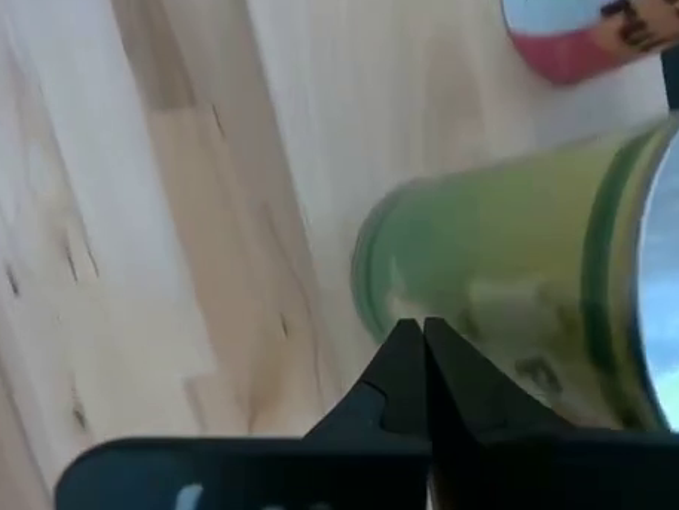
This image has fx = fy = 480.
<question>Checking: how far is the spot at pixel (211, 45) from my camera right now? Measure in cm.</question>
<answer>28.2</answer>
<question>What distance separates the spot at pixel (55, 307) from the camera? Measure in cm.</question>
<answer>25.0</answer>
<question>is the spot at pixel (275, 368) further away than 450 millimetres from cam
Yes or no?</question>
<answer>no</answer>
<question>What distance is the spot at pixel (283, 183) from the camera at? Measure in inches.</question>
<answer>11.7</answer>
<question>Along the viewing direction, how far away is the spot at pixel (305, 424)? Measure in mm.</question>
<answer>300</answer>
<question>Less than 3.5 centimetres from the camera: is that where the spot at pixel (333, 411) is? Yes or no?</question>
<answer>no</answer>
